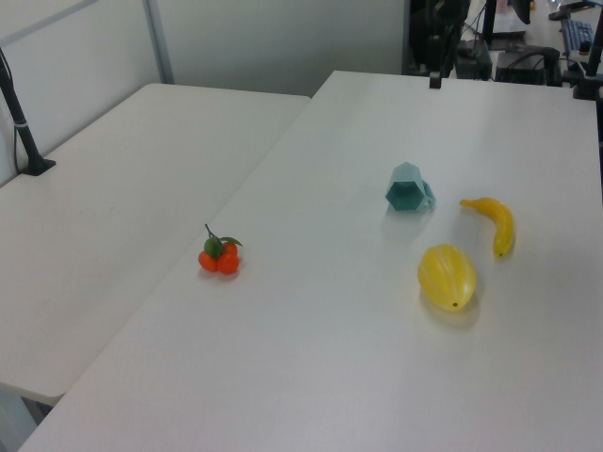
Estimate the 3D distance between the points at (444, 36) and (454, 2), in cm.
6.0
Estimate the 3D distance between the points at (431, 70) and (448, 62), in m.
0.122
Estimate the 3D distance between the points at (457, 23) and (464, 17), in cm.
2.0
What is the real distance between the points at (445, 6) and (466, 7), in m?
0.046
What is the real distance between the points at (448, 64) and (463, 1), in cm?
15.9
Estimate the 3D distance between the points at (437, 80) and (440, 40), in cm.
7.8
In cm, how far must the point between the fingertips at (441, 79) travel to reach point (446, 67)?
4.4
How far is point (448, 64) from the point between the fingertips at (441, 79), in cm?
4.5
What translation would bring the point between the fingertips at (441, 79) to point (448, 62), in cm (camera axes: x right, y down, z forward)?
1.8, -3.9, 1.9
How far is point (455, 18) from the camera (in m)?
1.015
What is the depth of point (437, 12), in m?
1.015
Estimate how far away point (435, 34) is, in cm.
103.7
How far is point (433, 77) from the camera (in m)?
1.069
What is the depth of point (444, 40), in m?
1.034
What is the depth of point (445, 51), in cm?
106.1
